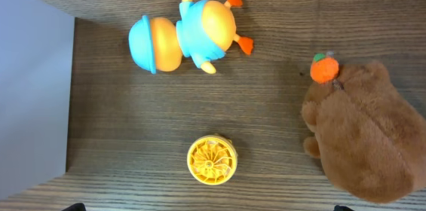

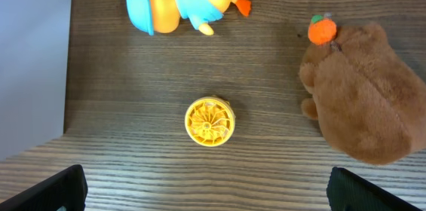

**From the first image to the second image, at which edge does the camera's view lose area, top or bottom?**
top

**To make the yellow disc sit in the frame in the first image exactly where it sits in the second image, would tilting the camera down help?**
yes

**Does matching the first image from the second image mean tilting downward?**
no

